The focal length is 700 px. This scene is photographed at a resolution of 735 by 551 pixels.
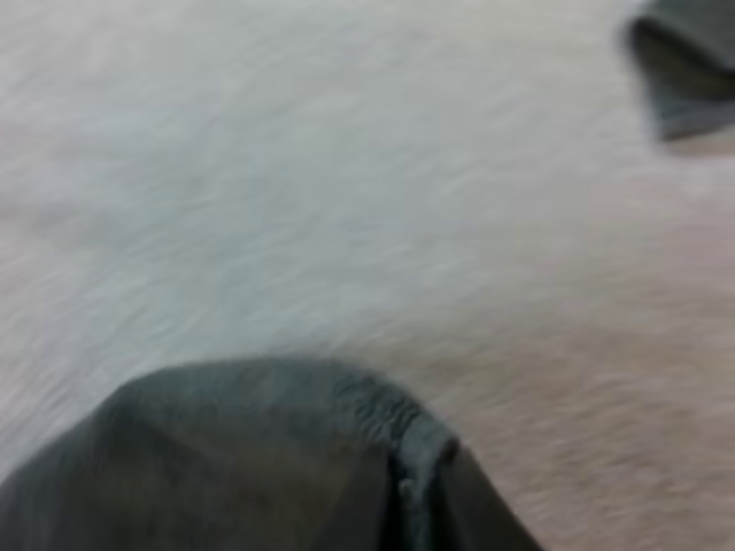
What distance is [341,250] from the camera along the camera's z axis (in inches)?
14.23

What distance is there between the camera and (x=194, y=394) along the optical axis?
0.322 metres

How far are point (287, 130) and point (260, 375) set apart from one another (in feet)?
0.461

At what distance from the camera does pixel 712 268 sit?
33.8 cm

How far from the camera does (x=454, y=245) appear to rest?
35.6 centimetres

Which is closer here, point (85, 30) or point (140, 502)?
point (140, 502)

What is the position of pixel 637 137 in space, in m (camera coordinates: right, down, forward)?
(0.134, -0.076, 0.360)

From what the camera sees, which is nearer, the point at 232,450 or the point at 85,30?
the point at 232,450

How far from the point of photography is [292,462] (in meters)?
0.298

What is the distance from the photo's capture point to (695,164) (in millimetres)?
353

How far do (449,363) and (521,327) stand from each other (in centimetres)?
3.9

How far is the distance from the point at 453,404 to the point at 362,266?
0.083m

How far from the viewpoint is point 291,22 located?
0.404 meters

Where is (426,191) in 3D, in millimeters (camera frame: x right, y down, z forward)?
(27, -50, 365)

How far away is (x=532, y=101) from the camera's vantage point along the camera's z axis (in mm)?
372

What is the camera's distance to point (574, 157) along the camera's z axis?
0.361 m

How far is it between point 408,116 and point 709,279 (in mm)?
172

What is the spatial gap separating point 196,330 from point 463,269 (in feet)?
0.456

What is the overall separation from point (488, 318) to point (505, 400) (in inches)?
1.59

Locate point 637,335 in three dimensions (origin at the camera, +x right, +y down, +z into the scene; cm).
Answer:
(12.4, 2.3, 33.3)
